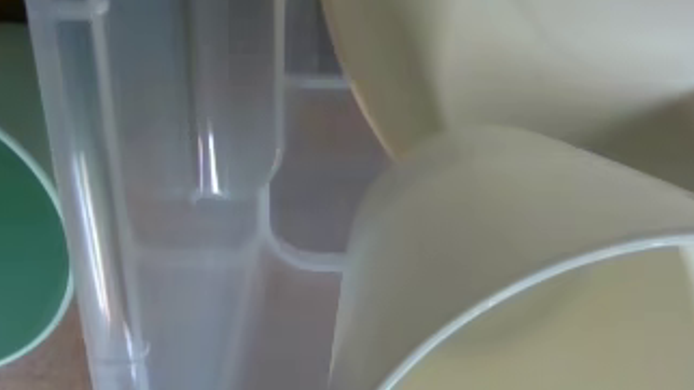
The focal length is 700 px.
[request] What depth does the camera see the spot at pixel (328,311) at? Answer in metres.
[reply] Approx. 0.262 metres
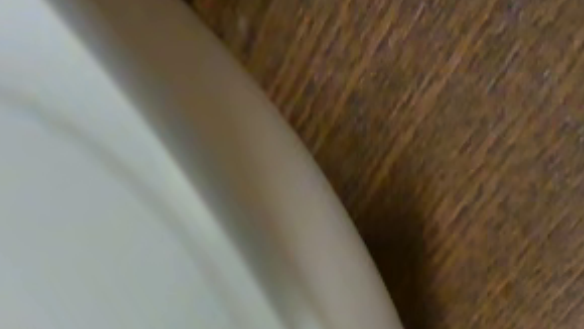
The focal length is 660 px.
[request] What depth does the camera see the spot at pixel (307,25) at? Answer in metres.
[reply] Approx. 0.088 metres
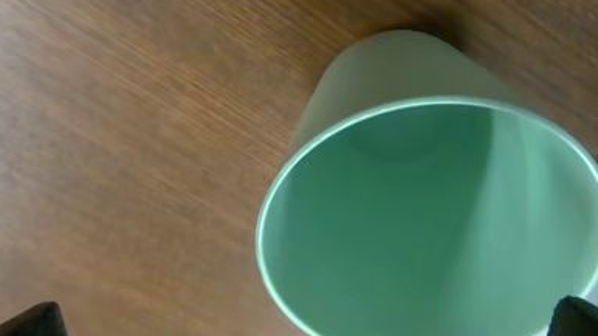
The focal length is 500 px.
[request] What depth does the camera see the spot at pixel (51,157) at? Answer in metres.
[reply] Approx. 0.207 metres
